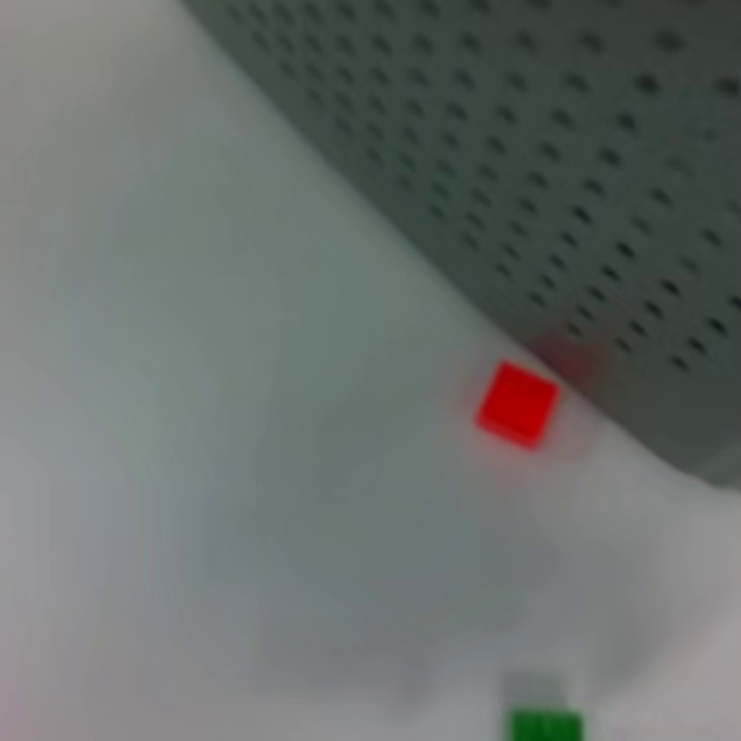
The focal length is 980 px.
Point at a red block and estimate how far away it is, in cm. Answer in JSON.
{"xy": [520, 402], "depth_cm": 25.8}
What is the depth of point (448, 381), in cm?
26.7
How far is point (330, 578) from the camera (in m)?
0.250
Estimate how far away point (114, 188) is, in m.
0.285
